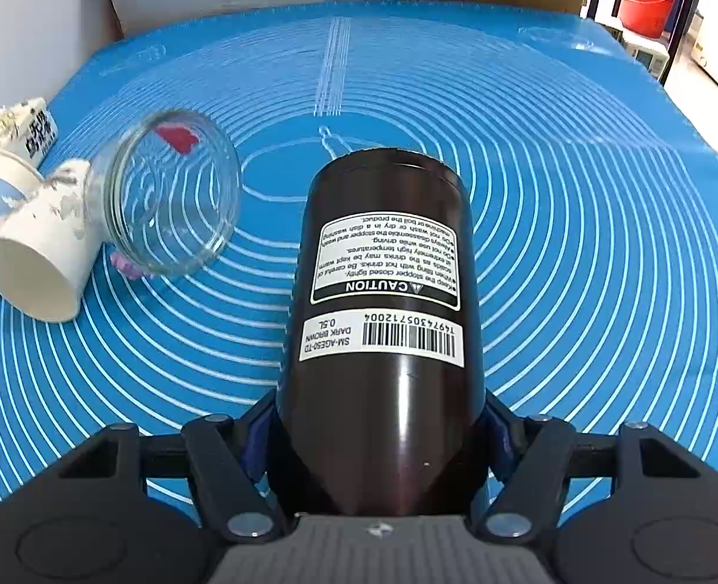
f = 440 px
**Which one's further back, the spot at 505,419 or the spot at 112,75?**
The spot at 112,75.

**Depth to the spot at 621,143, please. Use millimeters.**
270 millimeters.

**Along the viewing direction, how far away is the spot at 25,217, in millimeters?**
171 millimeters.

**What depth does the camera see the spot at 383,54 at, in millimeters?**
353 millimeters.

